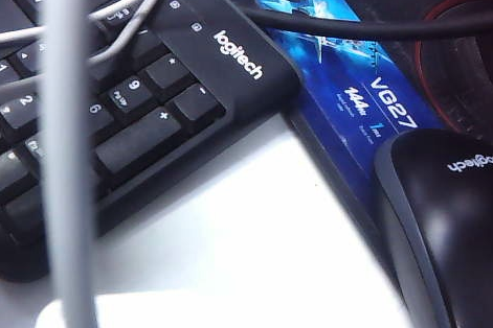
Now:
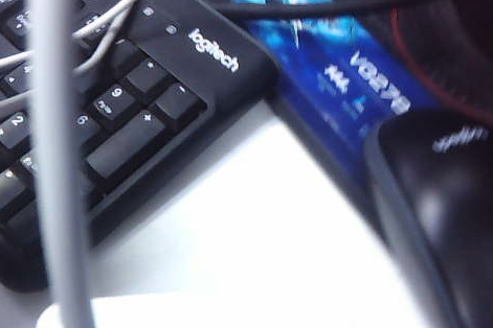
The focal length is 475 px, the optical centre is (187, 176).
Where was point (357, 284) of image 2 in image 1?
[349, 295]
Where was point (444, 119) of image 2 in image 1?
[460, 137]
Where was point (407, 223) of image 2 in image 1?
[412, 240]
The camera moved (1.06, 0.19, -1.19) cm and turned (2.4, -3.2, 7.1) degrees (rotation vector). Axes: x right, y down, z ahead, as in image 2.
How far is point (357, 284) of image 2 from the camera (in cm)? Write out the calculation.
Match in image 1: (349, 295)
Lens distortion: small
Corrected for the turn = (349, 295) rotated by (-2.4, 3.2, -7.1) degrees = (396, 296)
Shift in x = 396 - 357 = 39 px
Pixels from centre = 396 - 187 = 209 px
Depth = (focal length * move right - pixels from centre * move ahead) / shift = (475 * 1.06 - 209 * (-1.19)) / 39 = (503.5 - (-248.71)) / 39 = 752.21 / 39 = 19.3 cm
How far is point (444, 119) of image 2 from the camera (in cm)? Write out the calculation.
Match in image 1: (460, 137)
Lens distortion: small
Corrected for the turn = (460, 137) rotated by (-2.4, 3.2, -7.1) degrees = (489, 120)
Shift in x = 489 - 444 = 45 px
Pixels from centre = 489 - 187 = 302 px
Depth = (focal length * move right - pixels from centre * move ahead) / shift = (475 * 1.06 - 302 * (-1.19)) / 45 = (503.5 - (-359.38)) / 45 = 862.88 / 45 = 19.2 cm
